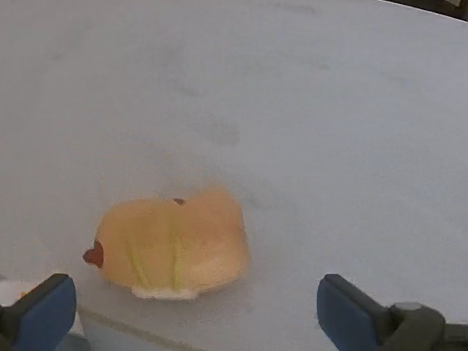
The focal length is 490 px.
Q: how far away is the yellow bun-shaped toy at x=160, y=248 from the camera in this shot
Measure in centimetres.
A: 21.5 cm
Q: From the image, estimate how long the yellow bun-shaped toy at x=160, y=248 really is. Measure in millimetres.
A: 77 mm
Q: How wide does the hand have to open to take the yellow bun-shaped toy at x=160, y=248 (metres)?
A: 0.047 m
